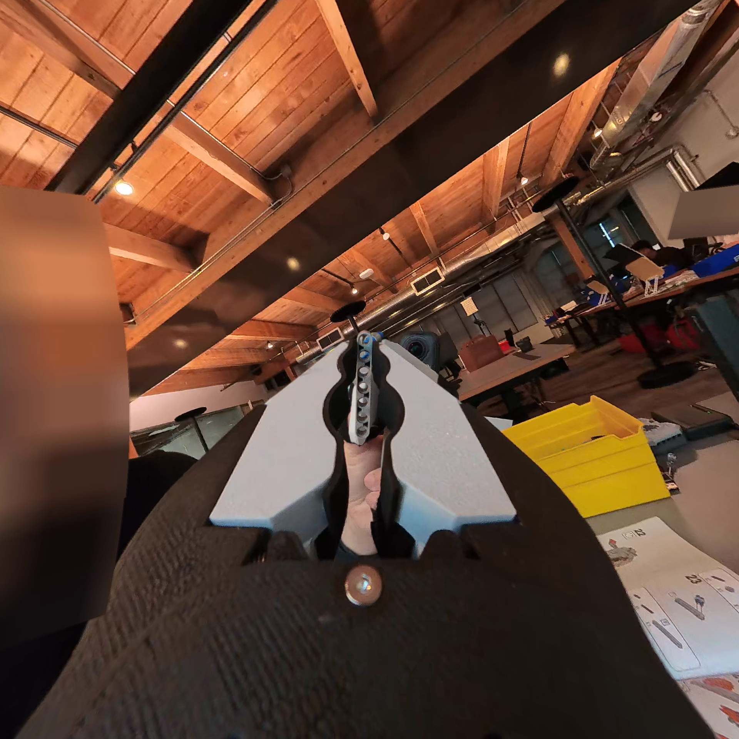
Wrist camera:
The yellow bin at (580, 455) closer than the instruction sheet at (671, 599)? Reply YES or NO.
NO
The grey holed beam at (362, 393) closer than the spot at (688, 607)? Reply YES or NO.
YES
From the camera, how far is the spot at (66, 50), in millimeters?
1536
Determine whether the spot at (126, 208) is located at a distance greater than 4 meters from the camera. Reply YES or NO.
NO
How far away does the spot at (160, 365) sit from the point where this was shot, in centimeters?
434.8
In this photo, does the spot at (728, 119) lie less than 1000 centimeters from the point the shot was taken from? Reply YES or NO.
YES
